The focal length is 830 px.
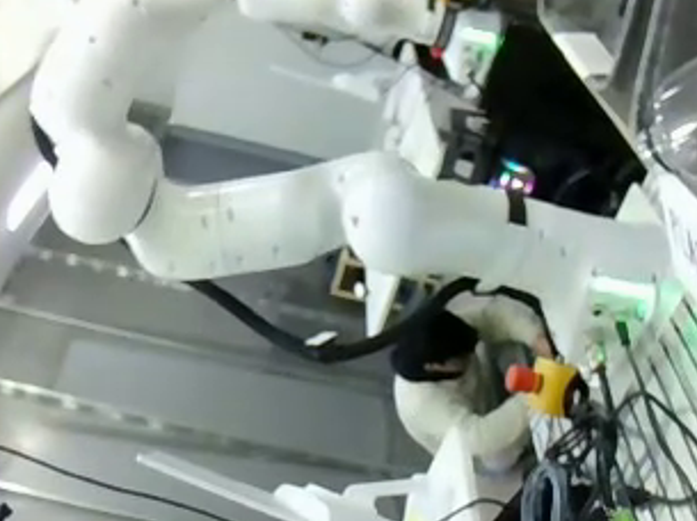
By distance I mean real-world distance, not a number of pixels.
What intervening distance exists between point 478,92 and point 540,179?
72.5 cm

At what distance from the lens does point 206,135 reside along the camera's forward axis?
651.5 centimetres

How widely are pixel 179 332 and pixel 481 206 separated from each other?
3932 mm

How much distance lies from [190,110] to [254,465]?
10.541 ft

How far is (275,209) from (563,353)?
1.411ft

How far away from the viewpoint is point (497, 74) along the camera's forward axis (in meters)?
2.020

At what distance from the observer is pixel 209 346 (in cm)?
472.8

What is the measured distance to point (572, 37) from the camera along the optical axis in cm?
85.1

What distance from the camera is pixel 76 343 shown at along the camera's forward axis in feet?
14.228

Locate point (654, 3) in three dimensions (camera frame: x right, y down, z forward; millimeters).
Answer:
(237, -204, 601)

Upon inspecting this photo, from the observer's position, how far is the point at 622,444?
0.966 metres

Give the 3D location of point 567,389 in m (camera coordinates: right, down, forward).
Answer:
(0.303, 0.174, 1.113)

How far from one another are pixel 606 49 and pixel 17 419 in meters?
3.665

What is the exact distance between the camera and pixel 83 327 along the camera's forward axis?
4.416 meters

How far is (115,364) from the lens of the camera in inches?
171.23

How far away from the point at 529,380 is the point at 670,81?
625mm

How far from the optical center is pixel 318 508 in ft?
3.525

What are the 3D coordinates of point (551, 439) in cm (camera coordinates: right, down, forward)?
(28.9, 24.9, 113.5)
